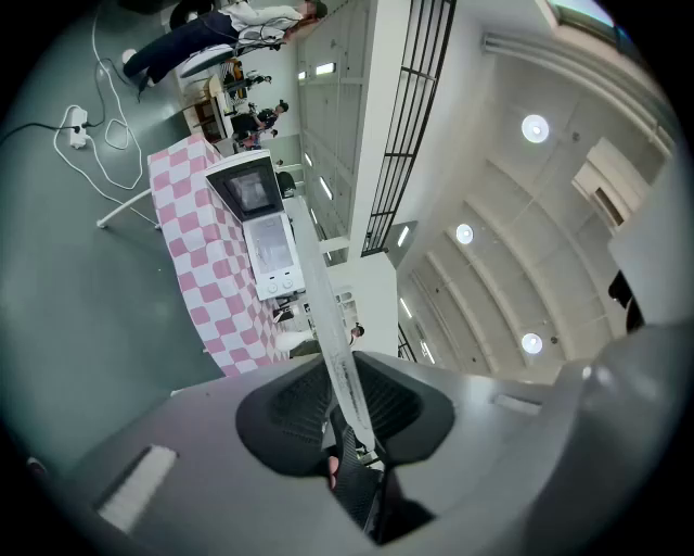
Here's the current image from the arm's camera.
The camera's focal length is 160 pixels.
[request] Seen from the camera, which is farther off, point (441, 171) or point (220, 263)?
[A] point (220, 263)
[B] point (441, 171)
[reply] B
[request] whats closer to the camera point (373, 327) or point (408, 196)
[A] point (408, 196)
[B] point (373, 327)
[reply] A
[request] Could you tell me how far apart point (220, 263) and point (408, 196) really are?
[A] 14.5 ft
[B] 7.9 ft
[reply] A
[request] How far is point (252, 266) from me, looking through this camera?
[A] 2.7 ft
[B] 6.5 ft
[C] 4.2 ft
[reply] A
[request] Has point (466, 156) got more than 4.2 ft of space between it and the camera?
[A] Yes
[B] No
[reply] A
